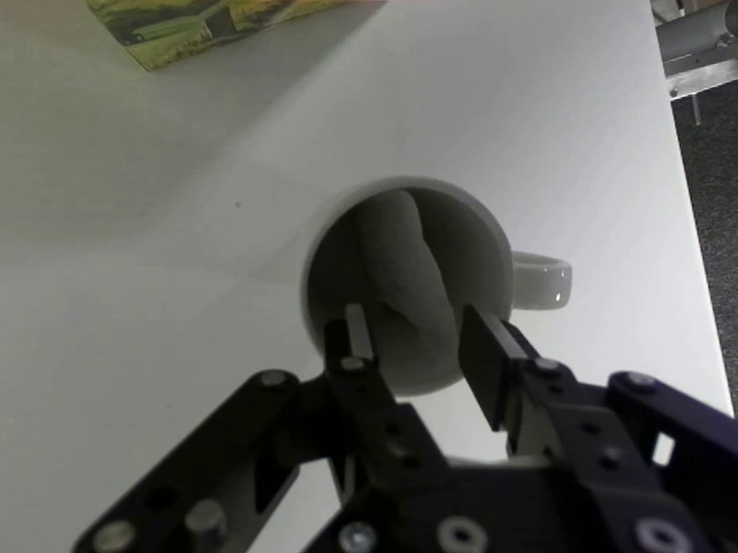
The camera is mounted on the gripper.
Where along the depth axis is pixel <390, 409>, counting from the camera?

The camera is 10.6 cm from pixel <390, 409>.

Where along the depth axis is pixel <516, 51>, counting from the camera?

The camera is 28.1 cm from pixel <516, 51>.

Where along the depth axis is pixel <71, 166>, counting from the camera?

The camera is 25.5 cm from pixel <71, 166>.

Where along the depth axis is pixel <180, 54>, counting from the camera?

The camera is 24.5 cm from pixel <180, 54>.

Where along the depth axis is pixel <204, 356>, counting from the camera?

The camera is 28.2 cm from pixel <204, 356>.

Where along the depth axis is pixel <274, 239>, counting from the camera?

The camera is 27.7 cm from pixel <274, 239>.

